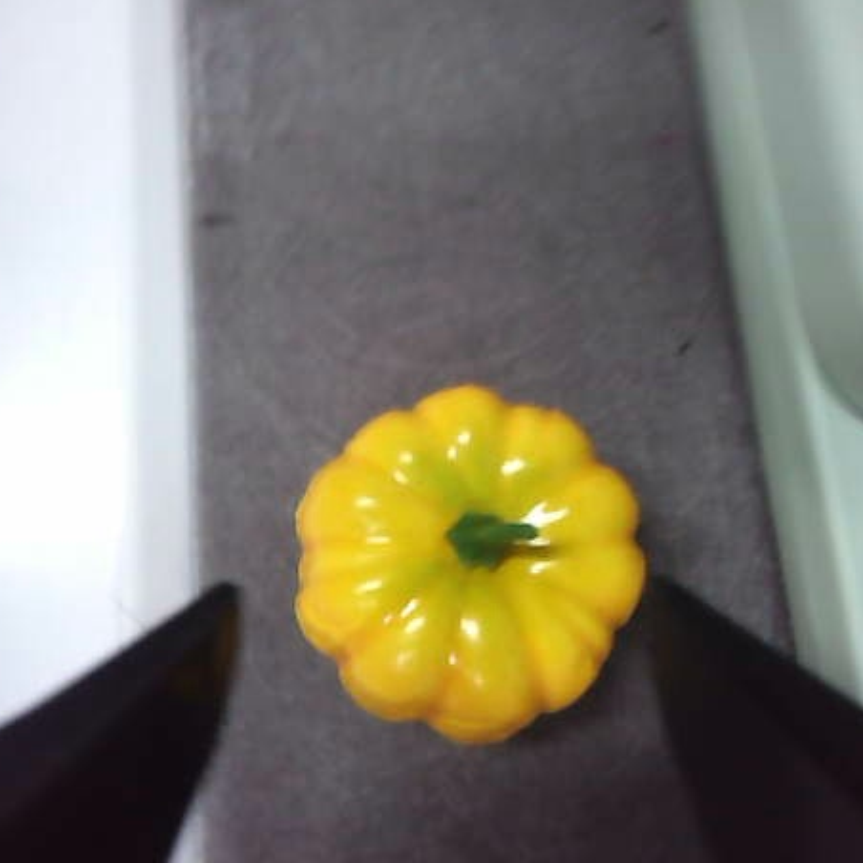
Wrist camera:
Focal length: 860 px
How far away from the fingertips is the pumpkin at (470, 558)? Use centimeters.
Approximately 5.9 centimeters
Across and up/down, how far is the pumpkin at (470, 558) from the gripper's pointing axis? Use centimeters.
Right: 0.5 centimeters, down: 2.5 centimeters
